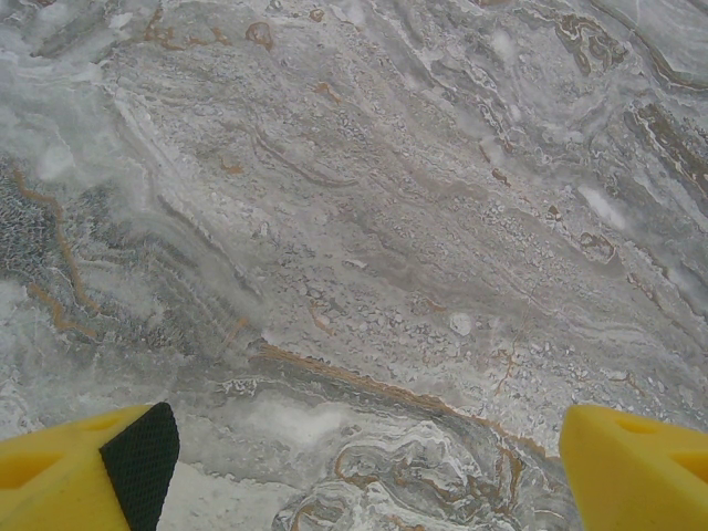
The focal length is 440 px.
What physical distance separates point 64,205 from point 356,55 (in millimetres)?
152

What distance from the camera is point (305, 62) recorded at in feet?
0.70

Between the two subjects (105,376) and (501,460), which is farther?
(501,460)

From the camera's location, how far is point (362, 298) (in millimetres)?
184

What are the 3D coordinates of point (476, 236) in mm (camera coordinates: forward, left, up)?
(209, -56, 14)

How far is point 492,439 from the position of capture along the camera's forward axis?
0.592 feet

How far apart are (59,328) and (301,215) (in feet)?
0.32

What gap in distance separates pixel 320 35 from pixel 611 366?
21.8cm

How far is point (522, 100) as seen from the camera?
24.5cm

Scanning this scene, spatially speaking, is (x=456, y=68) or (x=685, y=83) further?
(x=685, y=83)

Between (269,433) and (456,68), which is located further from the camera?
(456,68)

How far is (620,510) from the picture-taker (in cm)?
7.2

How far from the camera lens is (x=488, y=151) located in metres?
0.23

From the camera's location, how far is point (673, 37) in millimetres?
303

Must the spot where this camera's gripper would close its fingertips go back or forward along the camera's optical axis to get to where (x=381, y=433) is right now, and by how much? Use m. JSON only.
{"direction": "forward", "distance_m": 0.076}

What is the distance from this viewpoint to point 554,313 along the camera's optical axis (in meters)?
0.21

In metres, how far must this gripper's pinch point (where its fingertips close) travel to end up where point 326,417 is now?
0.08

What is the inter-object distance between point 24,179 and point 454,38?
221mm

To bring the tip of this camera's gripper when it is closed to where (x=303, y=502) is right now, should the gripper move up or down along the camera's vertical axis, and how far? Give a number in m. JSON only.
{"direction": "down", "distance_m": 0.050}

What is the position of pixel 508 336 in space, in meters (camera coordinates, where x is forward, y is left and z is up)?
(0.197, -0.068, -0.032)

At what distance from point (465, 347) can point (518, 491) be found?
0.201 ft

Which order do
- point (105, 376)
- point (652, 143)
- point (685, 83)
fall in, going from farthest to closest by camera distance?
point (685, 83) → point (652, 143) → point (105, 376)

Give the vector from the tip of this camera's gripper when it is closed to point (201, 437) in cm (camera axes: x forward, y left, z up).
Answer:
(6.0, 5.7, -2.6)

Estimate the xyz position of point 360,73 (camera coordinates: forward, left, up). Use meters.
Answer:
(0.220, 0.000, 0.098)

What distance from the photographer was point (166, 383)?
0.508 ft

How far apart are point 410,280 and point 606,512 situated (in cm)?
12.4

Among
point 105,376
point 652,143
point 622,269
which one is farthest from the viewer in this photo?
point 652,143
